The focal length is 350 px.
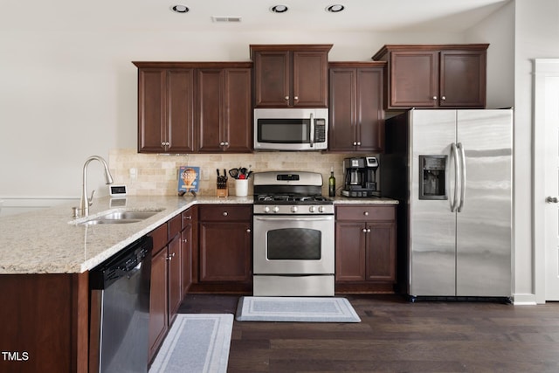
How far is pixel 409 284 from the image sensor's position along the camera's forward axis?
324cm

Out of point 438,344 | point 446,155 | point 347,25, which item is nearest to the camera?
point 438,344

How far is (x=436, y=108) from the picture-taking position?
11.4ft

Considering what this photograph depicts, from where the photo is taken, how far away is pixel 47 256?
47.3 inches

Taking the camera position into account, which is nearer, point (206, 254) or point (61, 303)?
point (61, 303)

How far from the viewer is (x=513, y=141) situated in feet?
10.4

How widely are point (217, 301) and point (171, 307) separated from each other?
2.62ft

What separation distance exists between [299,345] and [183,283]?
1.10 meters

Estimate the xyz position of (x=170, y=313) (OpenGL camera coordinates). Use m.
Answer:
(-0.75, -0.88, -2.45)

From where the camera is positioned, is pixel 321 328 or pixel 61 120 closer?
pixel 321 328

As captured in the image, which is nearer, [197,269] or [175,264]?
[175,264]

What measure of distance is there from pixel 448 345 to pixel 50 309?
2.38 meters

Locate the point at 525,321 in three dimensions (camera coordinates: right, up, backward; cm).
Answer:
(195, -107, -281)

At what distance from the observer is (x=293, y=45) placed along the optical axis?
3465mm

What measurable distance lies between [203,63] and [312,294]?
2487mm

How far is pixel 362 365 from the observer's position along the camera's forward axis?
2.17 metres

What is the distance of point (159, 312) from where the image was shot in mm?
2172

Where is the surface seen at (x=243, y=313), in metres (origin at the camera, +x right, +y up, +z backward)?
(-0.30, -1.05, -2.94)

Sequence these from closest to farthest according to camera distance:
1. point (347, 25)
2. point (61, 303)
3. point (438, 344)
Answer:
point (61, 303) < point (438, 344) < point (347, 25)

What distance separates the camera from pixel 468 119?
314cm

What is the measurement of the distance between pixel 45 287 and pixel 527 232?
361 centimetres

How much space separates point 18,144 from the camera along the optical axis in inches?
150

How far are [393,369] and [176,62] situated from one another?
10.5ft
